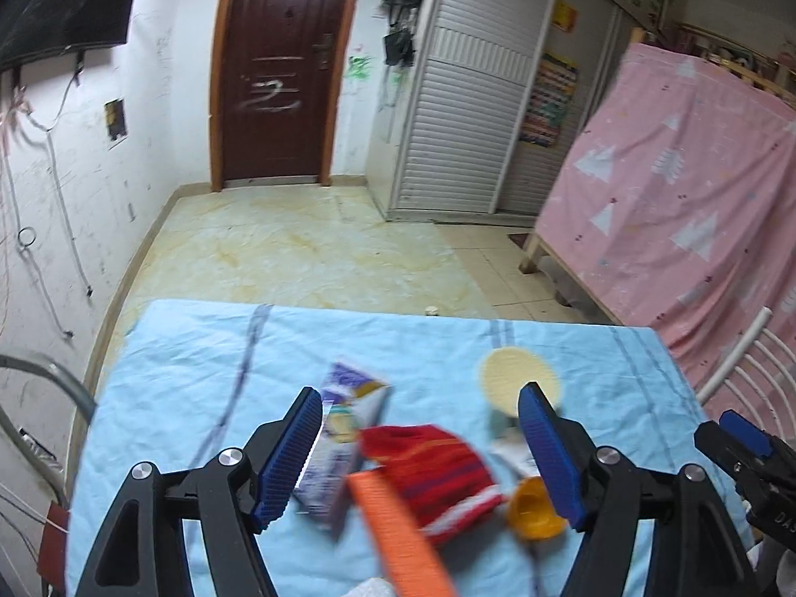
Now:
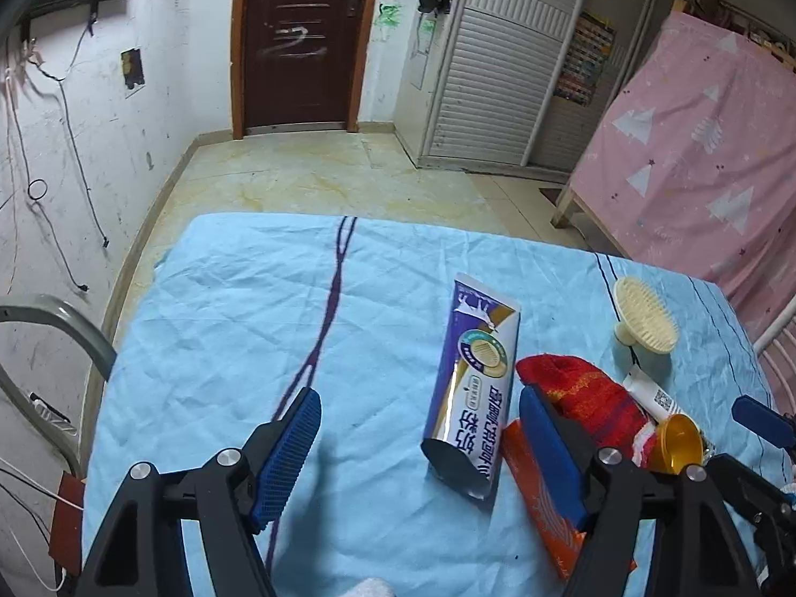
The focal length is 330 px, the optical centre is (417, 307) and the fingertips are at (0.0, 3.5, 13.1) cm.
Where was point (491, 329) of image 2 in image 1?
[350, 403]
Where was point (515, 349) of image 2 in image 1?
[375, 419]
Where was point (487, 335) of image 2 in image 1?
[344, 409]
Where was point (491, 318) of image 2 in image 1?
[356, 393]
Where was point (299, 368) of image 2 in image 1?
[213, 428]
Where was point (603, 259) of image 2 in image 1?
[501, 325]
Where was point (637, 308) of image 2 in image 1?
[510, 378]
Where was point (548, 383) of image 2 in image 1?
[377, 451]
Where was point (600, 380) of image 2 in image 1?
[441, 447]
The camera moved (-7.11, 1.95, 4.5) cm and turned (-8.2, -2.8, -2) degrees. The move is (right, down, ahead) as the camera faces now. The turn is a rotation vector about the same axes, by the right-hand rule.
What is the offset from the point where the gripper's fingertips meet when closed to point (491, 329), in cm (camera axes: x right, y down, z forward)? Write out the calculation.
In image 1: (350, 403)
Lens distortion: small
With the camera's turn undone = (350, 403) rotated by (8.2, 2.8, 2) degrees = (366, 351)
Shift in x = 366 - 491 = -125 px
Pixels from centre = 366 - 417 = -51 px
Depth = (focal length × move right - pixels from centre × move ahead) / shift = (330 × (-7.11) - (-51) × 4.5) / (-125) = (-2346.3 - (-229.5)) / (-125) = -2116.8 / (-125) = 16.9 cm
Right of the camera = (x - centre x) × depth / focal length = (491 - 417) × 16.9 / 330 = 3.8 cm
Down from the camera = (y - centre y) × depth / focal length = (329 - 307) × 16.9 / 330 = 1.1 cm
Offset = (right, down, depth) - fingertips = (3.8, 1.1, 16.9) - (0.0, 3.5, 13.1) = (3.8, -2.4, 3.8) cm
Between the fingers? no
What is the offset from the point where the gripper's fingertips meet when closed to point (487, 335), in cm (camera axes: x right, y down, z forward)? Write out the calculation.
In image 1: (344, 409)
Lens distortion: small
With the camera's turn undone = (344, 409) rotated by (8.2, 2.8, 2) degrees = (360, 356)
Shift in x = 360 - 487 = -127 px
Pixels from centre = 360 - 417 = -57 px
Depth = (focal length × move right - pixels from centre × move ahead) / shift = (330 × (-7.11) - (-57) × 4.5) / (-127) = (-2346.3 - (-256.5)) / (-127) = -2089.8 / (-127) = 16.5 cm
Right of the camera = (x - centre x) × depth / focal length = (487 - 417) × 16.5 / 330 = 3.5 cm
Down from the camera = (y - centre y) × depth / focal length = (335 - 307) × 16.5 / 330 = 1.4 cm
Offset = (right, down, depth) - fingertips = (3.5, 1.4, 16.5) - (0.0, 3.5, 13.1) = (3.5, -2.1, 3.4) cm
Between the fingers? no
